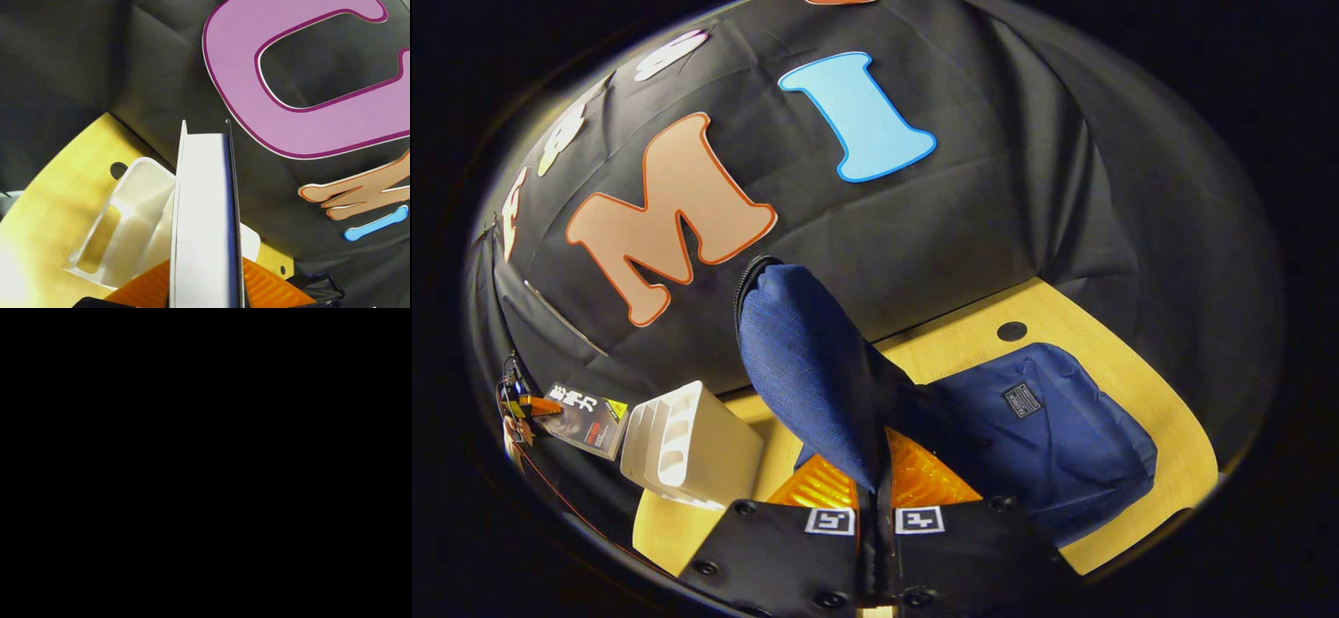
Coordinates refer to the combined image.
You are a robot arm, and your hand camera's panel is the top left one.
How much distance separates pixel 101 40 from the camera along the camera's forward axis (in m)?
0.209

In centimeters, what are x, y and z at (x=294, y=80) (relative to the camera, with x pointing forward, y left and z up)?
(19.3, -9.5, 9.0)

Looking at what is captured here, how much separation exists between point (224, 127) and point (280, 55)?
0.133m

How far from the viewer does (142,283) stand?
0.088 metres

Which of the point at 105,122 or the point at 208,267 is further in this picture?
the point at 105,122

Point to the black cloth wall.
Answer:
[57,63]

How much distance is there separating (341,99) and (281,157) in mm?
126

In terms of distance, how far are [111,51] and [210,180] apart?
0.240 m

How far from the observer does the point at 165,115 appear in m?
0.299

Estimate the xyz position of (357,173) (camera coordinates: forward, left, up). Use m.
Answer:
(0.240, -0.223, -0.028)

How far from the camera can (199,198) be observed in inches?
4.71

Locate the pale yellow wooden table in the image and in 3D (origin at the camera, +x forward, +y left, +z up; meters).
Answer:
[44, 223], at (0.219, 0.239, -0.110)

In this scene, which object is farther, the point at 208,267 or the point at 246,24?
the point at 246,24

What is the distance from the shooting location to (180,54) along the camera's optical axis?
0.698 feet

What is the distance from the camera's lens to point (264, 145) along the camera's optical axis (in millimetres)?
265

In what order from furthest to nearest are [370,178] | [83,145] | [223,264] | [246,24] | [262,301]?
[83,145]
[370,178]
[246,24]
[223,264]
[262,301]

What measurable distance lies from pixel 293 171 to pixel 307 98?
0.433 ft

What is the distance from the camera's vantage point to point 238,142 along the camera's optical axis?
11.06 inches

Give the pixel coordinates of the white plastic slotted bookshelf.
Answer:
(121, 223)

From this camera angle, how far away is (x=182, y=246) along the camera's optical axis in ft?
0.320

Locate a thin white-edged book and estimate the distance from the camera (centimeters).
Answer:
[205,242], 10.0 centimeters
